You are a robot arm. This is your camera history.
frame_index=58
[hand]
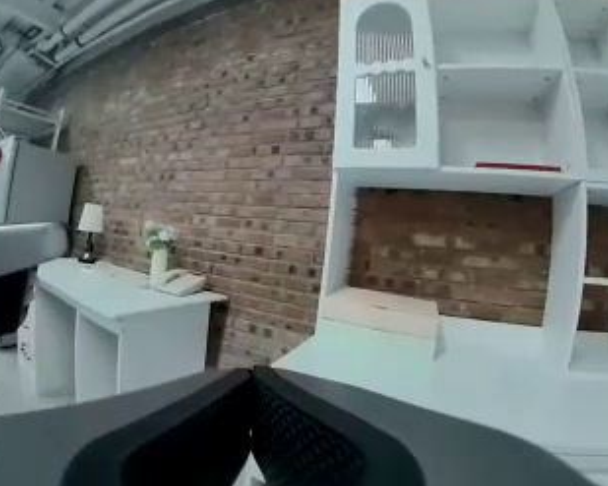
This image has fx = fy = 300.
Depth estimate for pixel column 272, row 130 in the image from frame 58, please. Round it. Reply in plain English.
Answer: 1.3 metres from the camera.
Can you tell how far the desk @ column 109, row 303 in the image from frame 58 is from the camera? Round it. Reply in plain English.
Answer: The desk @ column 109, row 303 in the image from frame 58 sits about 0.9 metres away.
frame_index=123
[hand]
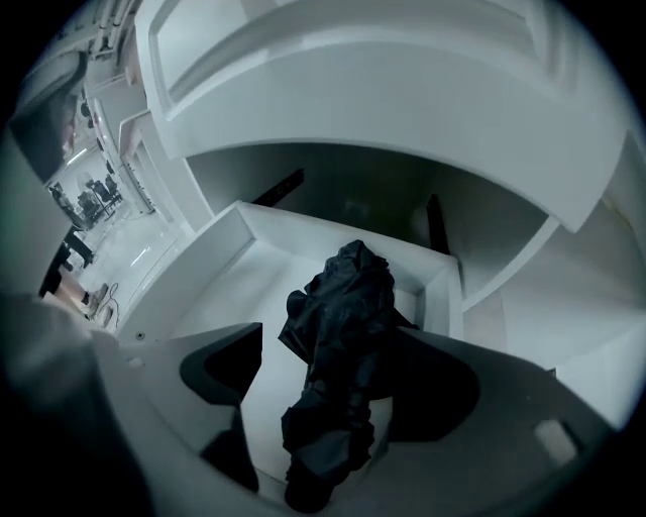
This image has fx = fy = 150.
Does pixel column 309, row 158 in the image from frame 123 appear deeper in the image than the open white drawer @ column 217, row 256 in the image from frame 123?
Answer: yes
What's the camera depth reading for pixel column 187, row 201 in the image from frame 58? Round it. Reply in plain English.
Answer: I'd say 1.5 metres.
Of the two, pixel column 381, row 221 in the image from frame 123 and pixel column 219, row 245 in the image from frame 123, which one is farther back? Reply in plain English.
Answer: Pixel column 381, row 221 in the image from frame 123 is farther.
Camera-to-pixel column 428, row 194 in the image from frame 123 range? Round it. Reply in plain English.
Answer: About 0.3 metres from the camera.
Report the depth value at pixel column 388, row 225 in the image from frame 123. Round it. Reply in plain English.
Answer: 0.5 metres.
